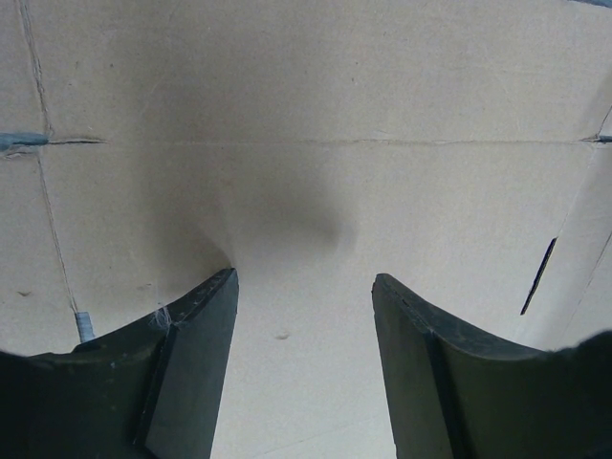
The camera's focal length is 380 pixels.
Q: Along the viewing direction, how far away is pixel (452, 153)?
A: 168 mm
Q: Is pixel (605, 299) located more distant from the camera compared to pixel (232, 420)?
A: yes
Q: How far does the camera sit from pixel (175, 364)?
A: 82 mm
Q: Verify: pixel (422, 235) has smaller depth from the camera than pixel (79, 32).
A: no
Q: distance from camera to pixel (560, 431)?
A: 43 mm
